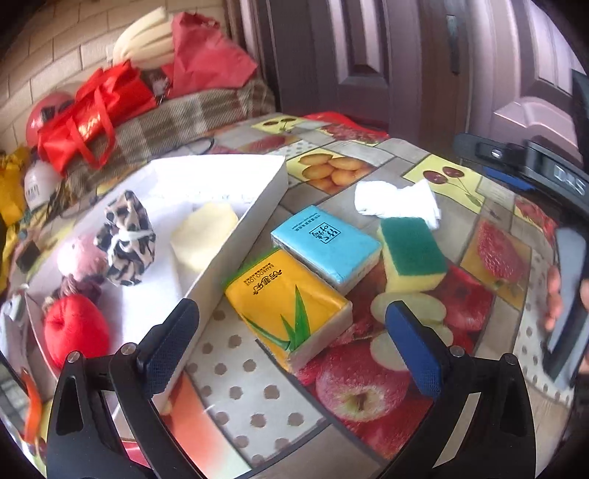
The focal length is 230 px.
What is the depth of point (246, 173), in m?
0.277
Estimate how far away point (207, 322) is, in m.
0.152
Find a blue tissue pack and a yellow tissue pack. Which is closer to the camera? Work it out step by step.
Blue tissue pack: at (327, 247), depth ≈ 16.0 cm
Yellow tissue pack: at (290, 313), depth ≈ 12.3 cm
Compare the depths: 12.3 < 16.0
Closer to the camera: yellow tissue pack
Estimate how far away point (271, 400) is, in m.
0.110
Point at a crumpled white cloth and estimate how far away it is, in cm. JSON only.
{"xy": [398, 199], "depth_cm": 19.3}
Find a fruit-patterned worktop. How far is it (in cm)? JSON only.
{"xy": [459, 192], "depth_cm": 24.0}
